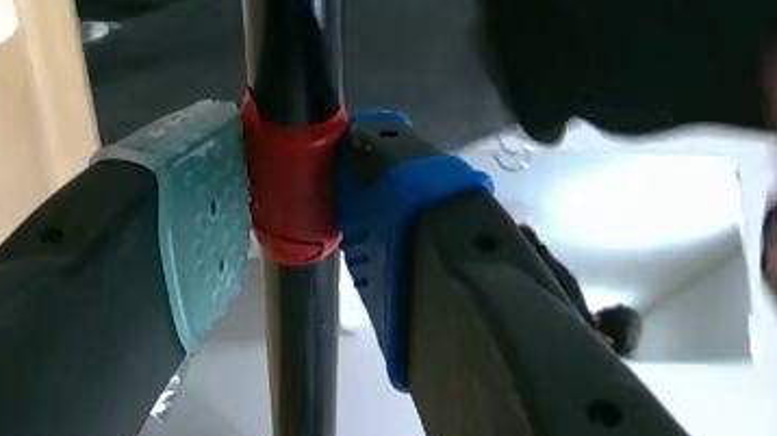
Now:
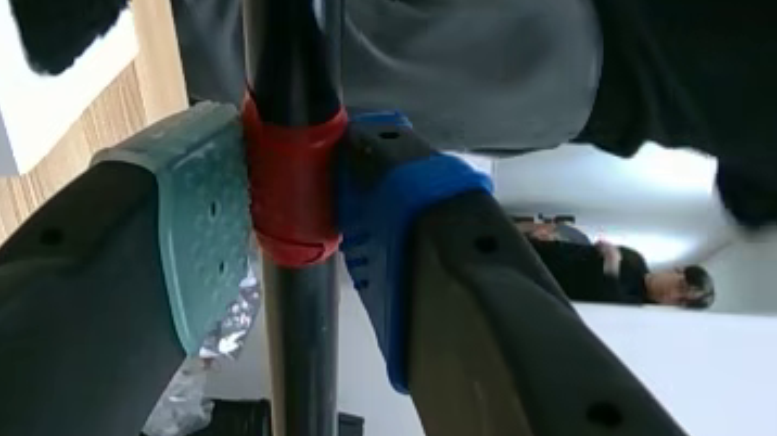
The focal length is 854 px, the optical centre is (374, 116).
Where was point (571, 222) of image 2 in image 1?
hidden
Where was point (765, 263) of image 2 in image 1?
[700, 314]
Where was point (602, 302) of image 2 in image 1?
hidden
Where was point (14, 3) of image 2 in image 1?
out of view
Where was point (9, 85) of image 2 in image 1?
out of view
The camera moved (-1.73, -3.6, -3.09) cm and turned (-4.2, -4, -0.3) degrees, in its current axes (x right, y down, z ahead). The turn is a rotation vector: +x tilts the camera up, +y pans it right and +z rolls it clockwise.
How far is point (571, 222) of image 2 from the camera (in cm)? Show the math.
In image 1: hidden, so can't triangulate
Depth by eye ≈ 262.0 cm
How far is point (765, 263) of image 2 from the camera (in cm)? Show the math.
In image 1: (700, 314)
Lens distortion: small
With the camera's turn undone = (700, 314) rotated by (4.2, 4, 0.3) degrees = (764, 256)
Parallax in y = 256 - 263 = -7 px, too small to triangulate
Depth by eye ≈ 247.4 cm
